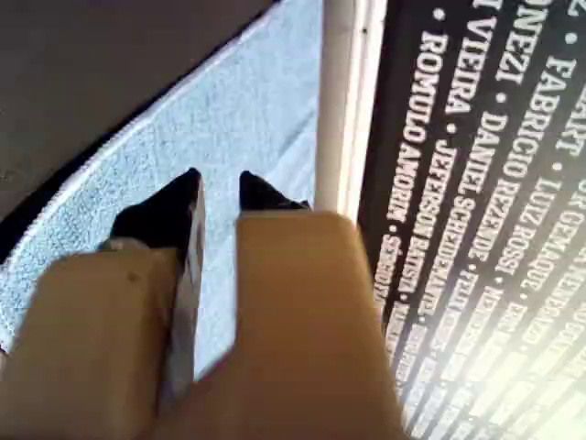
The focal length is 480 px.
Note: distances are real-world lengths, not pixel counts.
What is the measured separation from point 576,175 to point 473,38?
0.687ft

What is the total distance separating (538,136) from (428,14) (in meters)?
0.191

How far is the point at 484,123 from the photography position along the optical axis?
565 millimetres

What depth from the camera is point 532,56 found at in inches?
19.29

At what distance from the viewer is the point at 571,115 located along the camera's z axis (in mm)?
516

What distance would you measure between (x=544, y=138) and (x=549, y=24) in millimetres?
135

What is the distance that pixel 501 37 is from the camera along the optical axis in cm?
48.9

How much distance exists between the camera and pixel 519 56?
495mm

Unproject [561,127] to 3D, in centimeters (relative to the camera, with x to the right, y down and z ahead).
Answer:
(31.9, -11.1, 53.0)

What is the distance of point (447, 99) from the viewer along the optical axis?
56.3cm

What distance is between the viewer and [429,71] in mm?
546

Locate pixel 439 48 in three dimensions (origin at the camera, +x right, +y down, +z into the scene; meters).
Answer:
(0.181, -0.196, 0.523)

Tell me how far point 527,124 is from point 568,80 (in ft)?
0.211

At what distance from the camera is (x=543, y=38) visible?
47.4 centimetres

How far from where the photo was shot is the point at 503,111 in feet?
1.791

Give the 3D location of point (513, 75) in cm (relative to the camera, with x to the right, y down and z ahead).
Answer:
(25.6, -16.2, 51.2)
